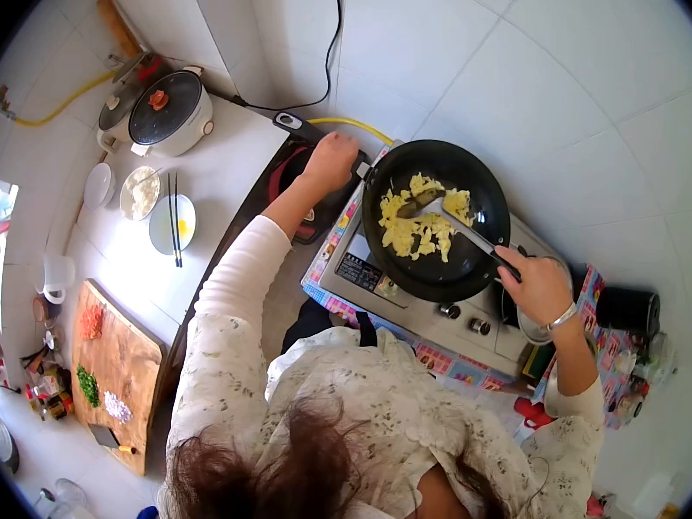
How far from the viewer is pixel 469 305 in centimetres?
64.9

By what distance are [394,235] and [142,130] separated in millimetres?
684

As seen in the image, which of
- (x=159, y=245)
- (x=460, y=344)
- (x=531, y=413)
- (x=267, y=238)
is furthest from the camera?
(x=531, y=413)

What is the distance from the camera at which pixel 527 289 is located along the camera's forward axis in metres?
0.27

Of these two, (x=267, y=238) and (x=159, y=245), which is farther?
(x=159, y=245)

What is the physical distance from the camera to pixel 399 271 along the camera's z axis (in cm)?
51.0

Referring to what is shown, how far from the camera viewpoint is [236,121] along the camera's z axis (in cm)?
61.9

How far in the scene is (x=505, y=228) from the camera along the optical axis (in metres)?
0.49

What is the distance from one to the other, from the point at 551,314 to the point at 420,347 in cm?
53.9

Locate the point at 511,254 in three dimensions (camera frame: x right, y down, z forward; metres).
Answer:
(0.222, -0.007, 0.310)

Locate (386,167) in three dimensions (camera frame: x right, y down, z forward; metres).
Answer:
(0.079, -0.183, 0.505)

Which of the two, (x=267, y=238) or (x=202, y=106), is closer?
(x=267, y=238)

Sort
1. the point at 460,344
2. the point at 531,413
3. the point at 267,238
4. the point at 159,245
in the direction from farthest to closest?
the point at 531,413, the point at 460,344, the point at 159,245, the point at 267,238

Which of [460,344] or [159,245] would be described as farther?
[460,344]

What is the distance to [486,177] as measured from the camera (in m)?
0.49

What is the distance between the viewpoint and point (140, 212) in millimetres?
525

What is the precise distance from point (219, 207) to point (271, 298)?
2.518ft

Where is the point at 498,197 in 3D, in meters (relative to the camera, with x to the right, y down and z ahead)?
(0.321, -0.133, 0.489)

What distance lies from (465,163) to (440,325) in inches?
15.89

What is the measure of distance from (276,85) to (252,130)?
0.859 feet

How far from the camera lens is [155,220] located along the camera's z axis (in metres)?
0.53

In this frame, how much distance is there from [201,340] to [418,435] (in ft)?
0.69

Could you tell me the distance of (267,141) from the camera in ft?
2.07
